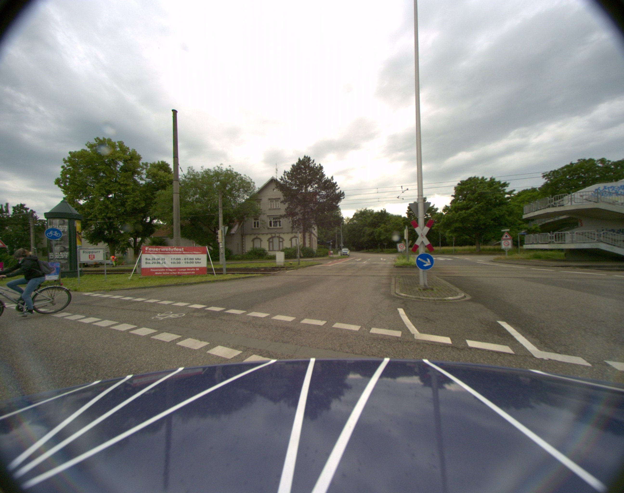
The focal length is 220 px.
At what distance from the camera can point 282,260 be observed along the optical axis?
2168 cm

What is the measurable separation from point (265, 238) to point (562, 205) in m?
37.1

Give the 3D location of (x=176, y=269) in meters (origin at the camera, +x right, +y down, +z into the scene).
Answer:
(-8.22, 1.26, 13.21)

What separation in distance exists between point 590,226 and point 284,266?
1007 inches

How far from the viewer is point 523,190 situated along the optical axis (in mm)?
55233

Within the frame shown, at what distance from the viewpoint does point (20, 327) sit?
16.9 feet

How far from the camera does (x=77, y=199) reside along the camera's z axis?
3552cm

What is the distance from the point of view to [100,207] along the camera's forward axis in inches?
1378

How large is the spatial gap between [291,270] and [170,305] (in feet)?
39.0

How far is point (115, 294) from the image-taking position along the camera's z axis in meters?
9.13

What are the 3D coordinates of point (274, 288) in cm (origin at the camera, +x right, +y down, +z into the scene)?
(-169, 172, 963)

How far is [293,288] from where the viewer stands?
931 cm

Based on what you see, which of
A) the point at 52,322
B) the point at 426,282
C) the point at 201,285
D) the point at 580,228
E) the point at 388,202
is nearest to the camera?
the point at 52,322

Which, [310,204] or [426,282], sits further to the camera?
[310,204]

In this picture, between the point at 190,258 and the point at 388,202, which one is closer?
the point at 190,258

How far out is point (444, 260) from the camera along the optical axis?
24.8m

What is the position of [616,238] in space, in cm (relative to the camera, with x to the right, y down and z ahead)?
(2361, -79, 1707)

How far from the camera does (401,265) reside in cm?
1803

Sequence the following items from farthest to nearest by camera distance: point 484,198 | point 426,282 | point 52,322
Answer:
point 484,198, point 426,282, point 52,322

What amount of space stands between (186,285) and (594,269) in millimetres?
24642

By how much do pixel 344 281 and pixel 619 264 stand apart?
20.0m

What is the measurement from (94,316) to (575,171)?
2324 inches
